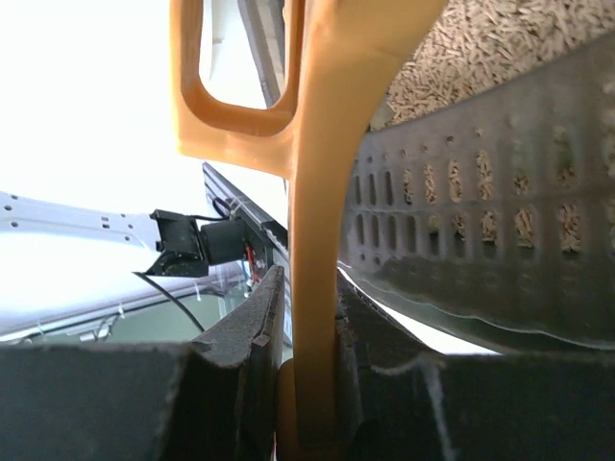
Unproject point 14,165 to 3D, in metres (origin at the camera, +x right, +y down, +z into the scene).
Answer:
(-0.531, -0.116, 0.666)

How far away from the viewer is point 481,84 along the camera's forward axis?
0.146m

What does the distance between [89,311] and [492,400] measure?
951 mm

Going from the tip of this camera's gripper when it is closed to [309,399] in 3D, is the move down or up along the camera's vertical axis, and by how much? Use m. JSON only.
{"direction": "down", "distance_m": 0.020}

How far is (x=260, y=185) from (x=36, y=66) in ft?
1.588

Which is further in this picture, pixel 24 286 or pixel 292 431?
pixel 24 286

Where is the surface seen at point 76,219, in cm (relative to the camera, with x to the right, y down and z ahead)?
(-26.0, -1.2, 41.2)

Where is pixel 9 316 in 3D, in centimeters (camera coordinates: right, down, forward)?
(-61.9, 17.7, 76.2)

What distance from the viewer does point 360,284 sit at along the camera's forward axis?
153 millimetres

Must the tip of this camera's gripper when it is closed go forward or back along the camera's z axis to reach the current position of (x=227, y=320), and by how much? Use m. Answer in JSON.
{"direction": "back", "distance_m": 0.055}

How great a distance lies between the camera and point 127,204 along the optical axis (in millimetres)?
774

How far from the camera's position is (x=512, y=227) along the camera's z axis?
8.8cm

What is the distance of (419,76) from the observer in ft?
0.557

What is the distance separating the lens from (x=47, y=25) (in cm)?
61.5

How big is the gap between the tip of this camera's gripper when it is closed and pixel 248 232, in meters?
0.412

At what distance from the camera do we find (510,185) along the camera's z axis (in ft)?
0.286

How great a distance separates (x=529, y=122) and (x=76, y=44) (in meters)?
0.778

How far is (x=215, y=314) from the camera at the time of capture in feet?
3.185

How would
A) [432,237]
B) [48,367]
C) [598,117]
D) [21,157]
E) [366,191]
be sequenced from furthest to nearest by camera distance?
[21,157], [366,191], [432,237], [598,117], [48,367]

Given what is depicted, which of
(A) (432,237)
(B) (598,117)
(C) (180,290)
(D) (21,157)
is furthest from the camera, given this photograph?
(C) (180,290)

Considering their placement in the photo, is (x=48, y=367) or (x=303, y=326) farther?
(x=303, y=326)

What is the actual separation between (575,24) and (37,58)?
2.546 ft

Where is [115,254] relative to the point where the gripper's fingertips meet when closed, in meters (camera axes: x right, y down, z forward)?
(-0.229, 0.011, 0.294)

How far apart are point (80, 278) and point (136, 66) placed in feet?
1.475

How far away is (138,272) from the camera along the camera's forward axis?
0.471 meters

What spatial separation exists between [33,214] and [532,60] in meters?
0.443

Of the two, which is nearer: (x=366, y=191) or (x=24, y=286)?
(x=366, y=191)
